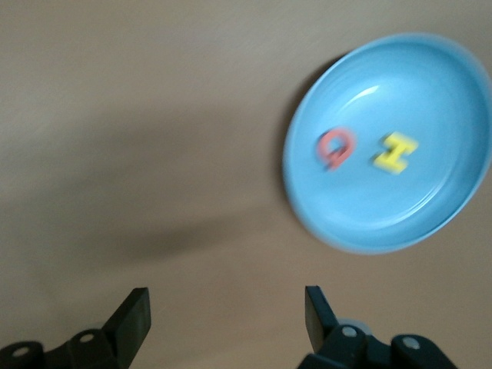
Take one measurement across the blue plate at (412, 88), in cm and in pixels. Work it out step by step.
Actual size: about 19.8 cm
Opposite edges: (387, 37), (387, 251)
Size in pixels = 251 - 37 = 214 px
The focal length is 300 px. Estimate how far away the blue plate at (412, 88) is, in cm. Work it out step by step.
Depth = focal length * actual size / size in pixels = 300 * 19.8 / 214 = 27.8 cm
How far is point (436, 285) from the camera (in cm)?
35.2
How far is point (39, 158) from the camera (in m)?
0.261
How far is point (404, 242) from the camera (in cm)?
29.9
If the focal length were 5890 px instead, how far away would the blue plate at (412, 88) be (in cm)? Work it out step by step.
Depth = focal length * actual size / size in pixels = 5890 * 19.8 / 214 = 545.0 cm
